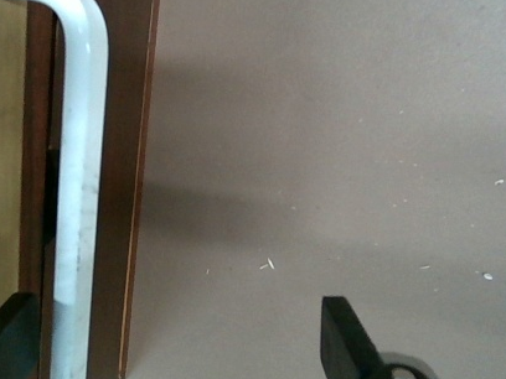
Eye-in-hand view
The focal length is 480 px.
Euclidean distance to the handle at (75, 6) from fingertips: 0.108 metres
